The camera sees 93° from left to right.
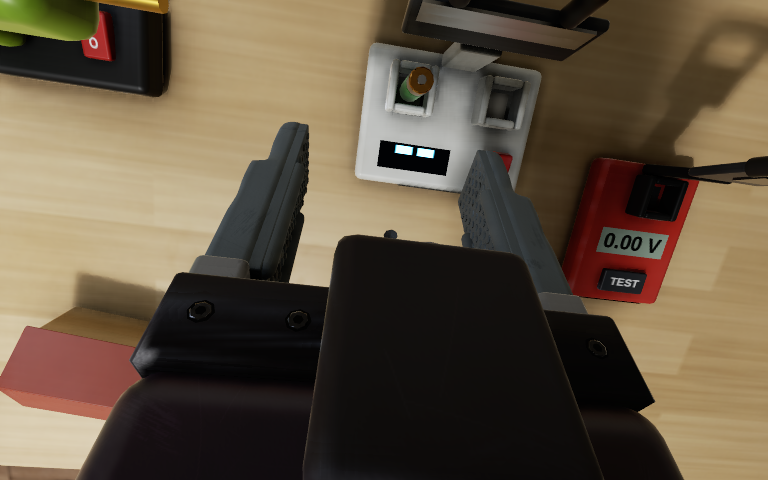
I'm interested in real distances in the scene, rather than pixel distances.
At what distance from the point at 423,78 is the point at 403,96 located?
4.1 centimetres

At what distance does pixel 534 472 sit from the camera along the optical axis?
3.6cm

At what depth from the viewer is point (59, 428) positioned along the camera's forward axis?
316 millimetres

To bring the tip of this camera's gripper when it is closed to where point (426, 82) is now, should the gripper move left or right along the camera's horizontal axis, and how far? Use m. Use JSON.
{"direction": "right", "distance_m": 0.021}

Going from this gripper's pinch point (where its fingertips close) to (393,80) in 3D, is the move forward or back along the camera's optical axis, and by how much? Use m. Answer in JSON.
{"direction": "forward", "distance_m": 0.070}

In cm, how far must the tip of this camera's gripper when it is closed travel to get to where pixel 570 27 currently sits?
10.0

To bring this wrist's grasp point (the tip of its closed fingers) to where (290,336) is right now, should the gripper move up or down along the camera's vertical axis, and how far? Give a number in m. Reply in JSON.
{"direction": "down", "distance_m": 0.049}

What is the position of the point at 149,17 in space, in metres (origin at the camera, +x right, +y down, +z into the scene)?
(-0.143, -0.136, 0.222)

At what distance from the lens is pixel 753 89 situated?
10.90 inches

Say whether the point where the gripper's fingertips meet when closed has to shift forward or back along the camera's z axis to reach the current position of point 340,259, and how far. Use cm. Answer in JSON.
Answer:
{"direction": "back", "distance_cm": 10.2}

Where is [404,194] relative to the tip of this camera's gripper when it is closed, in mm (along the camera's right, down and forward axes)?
(14, -4, 126)

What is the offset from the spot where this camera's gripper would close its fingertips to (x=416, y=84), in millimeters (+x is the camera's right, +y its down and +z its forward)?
(15, -53, 42)

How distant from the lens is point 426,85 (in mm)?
197

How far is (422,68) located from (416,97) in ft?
0.080

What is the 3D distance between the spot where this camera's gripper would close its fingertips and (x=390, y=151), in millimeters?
103

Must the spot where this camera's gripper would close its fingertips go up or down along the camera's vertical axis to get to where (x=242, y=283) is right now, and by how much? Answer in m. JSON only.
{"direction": "down", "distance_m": 0.040}

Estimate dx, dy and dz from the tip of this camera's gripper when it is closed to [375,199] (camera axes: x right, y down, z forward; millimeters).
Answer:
(-9, 0, 125)

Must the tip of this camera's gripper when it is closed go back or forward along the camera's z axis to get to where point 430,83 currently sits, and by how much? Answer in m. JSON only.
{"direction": "forward", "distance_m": 0.042}

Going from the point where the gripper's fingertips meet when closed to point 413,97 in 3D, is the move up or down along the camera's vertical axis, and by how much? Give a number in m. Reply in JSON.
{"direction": "up", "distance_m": 0.054}
